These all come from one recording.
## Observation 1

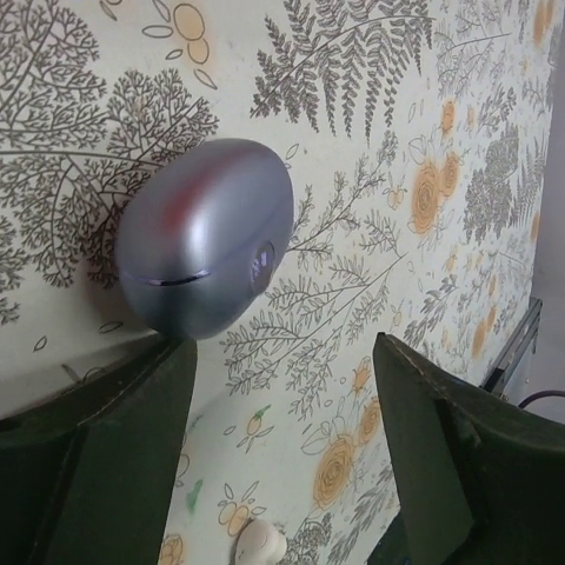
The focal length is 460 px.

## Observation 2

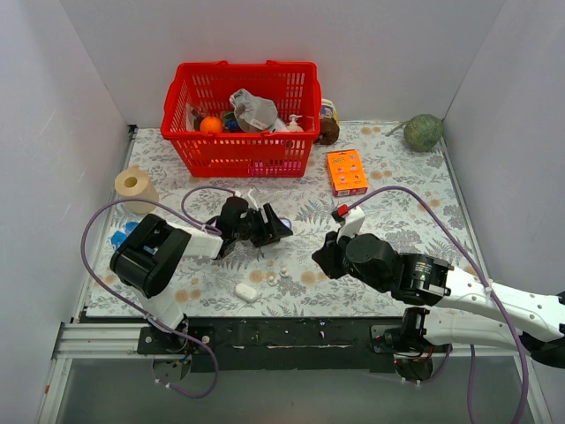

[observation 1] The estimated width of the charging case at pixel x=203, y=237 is 5.7 centimeters.
